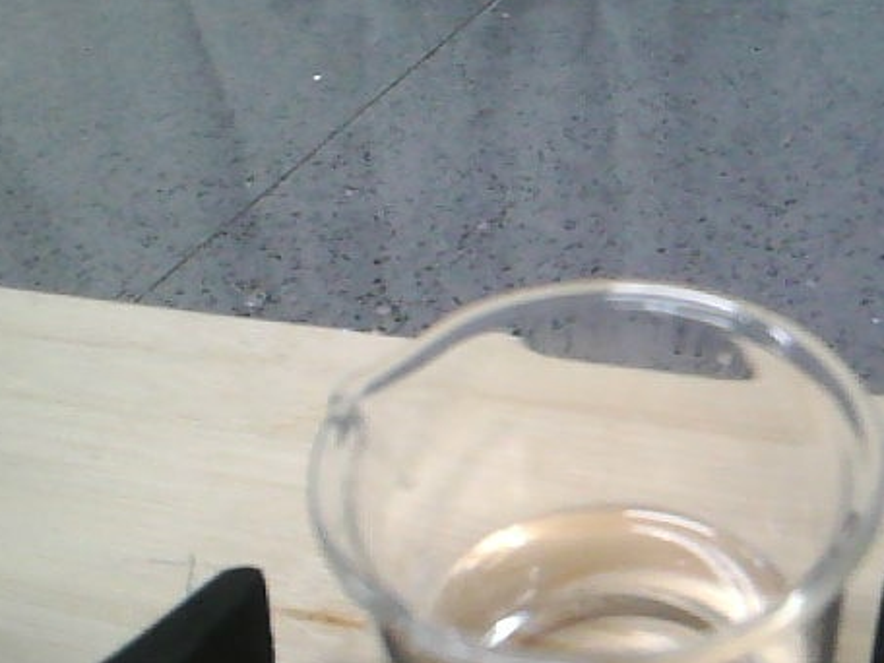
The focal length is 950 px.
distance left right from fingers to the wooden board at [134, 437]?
From here, 8.5 centimetres to the left.
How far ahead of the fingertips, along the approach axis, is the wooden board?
The wooden board is 6.8 centimetres ahead.
